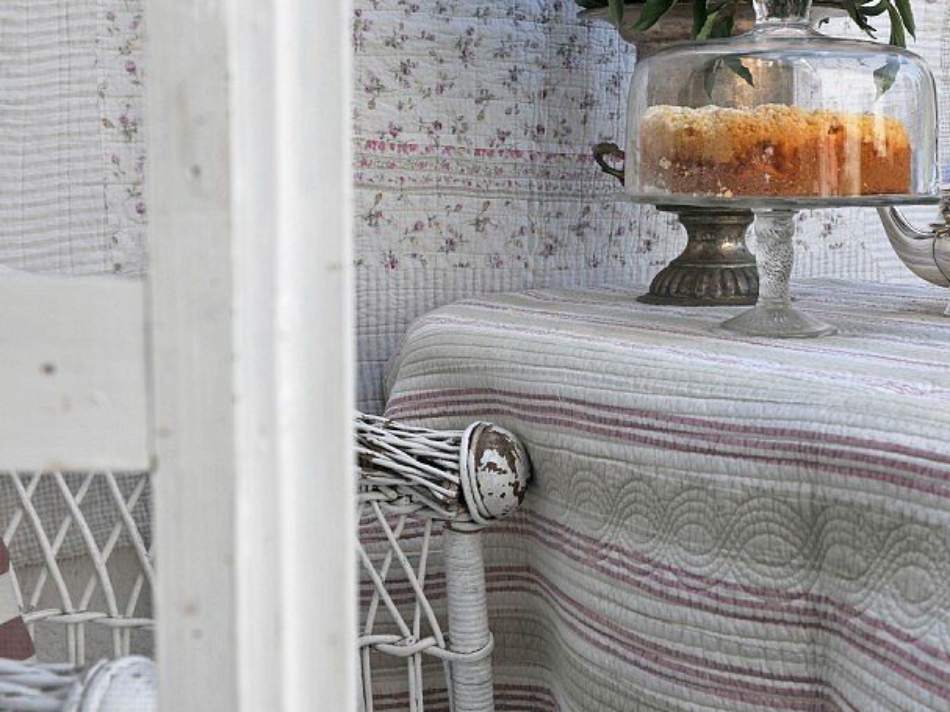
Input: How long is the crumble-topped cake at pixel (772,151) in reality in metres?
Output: 0.22
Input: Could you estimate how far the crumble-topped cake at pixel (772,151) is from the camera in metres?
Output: 1.74
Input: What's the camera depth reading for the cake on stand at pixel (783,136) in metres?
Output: 1.74
